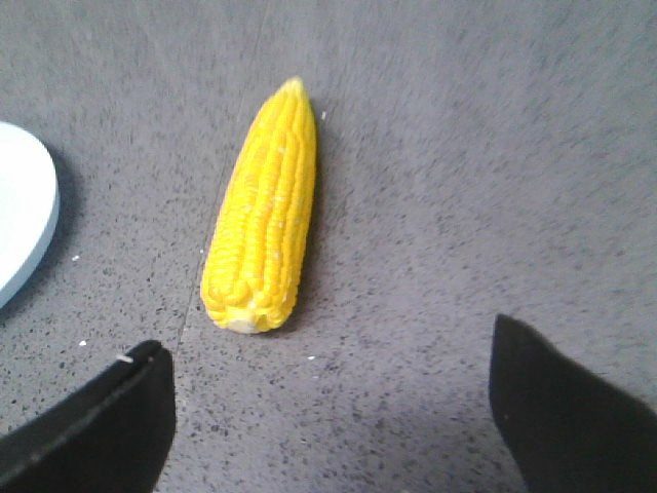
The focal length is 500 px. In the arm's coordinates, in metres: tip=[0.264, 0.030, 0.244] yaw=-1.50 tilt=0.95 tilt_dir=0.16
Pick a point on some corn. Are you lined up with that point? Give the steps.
Corn: pixel (252, 274)
Where the gripper would land if lowered vertically: (379, 470)
Error right in the picture ≈ -0.051 m
Error up in the picture ≈ 0.078 m
Picture right, in the arm's axes = (cos(yaw), sin(yaw)) = (cos(-1.50), sin(-1.50)) = (0.071, -0.997)
Picture up, in the arm's axes = (-sin(yaw), cos(yaw)) = (0.997, 0.071)
Move = error right × picture right + error up × picture up = -0.051 × (0.071, -0.997) + 0.078 × (0.997, 0.071) = (0.074, 0.056) m
Goal = tip + move = (0.264, 0.030) + (0.074, 0.056) = (0.338, 0.086) m
Distance to move = √(0.074² + 0.056²) = 0.093 m
Lined up (within 0.02 m)? 0.093 ≥ 0.02, so no
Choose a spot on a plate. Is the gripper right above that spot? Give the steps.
Plate: pixel (28, 179)
Where the gripper would land if lowered vertically: (379, 470)
Error right in the picture ≈ -0.220 m
Error up in the picture ≈ 0.184 m
Picture right, in the arm's axes = (cos(yaw), sin(yaw)) = (cos(-1.50), sin(-1.50)) = (0.071, -0.997)
Picture up, in the arm's axes = (-sin(yaw), cos(yaw)) = (0.997, 0.071)
Move = error right × picture right + error up × picture up = -0.220 × (0.071, -0.997) + 0.184 × (0.997, 0.071) = (0.168, 0.232) m
Goal = tip + move = (0.264, 0.030) + (0.168, 0.232) = (0.432, 0.262) m
Distance to move = √(0.168² + 0.232²) = 0.286 m
Lined up (within 0.02 m)? 0.286 ≥ 0.02, so no
